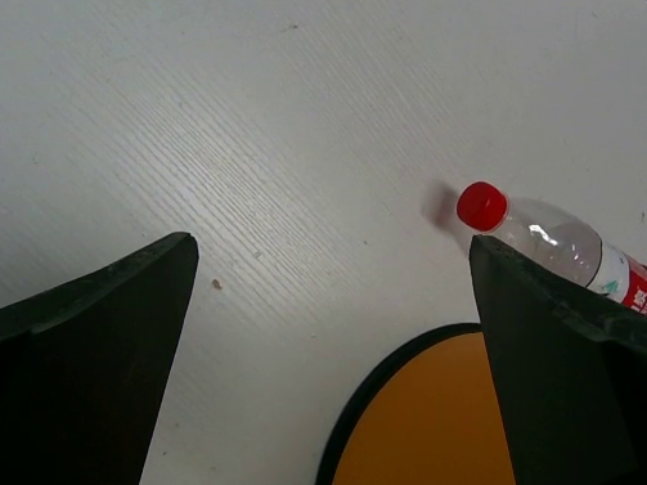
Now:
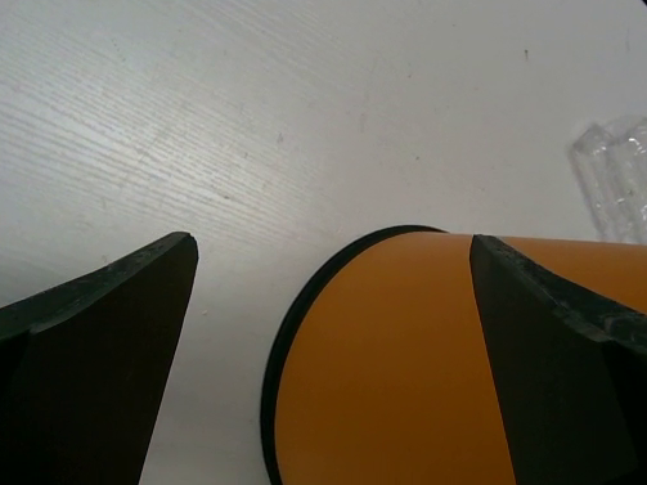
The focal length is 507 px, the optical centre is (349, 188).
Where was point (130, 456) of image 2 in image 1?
on the gripper
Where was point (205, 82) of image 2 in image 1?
[381, 142]
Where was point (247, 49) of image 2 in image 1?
[421, 128]
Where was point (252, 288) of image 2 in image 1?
[359, 330]
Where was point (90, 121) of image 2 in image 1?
[290, 140]
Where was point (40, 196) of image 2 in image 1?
[234, 183]
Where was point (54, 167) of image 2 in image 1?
[252, 165]
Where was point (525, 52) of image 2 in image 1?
[643, 213]
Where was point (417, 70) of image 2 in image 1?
[548, 194]
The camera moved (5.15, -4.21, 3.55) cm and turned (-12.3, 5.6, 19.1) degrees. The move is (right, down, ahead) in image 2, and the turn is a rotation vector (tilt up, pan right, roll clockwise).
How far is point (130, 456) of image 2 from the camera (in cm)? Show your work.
Same point in image 1: it moves with the camera, so can't triangulate
Estimated depth ≈ 10.9 cm
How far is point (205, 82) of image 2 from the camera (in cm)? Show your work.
Same point in image 1: (381, 142)
Lens distortion: small
Corrected for the turn = (381, 142) rotated by (12.3, -5.6, -19.1) degrees = (296, 30)
Disparity in x = 296 - 205 = 91 px
Pixels from centre = 296 - 349 = -53 px
Depth = (focal length × move right - pixels from centre × move ahead) / disparity = (507 × 5.15 - (-53) × 3.55) / 91 = (2611.05 - (-188.15)) / 91 = 2799.2 / 91 = 30.8 cm
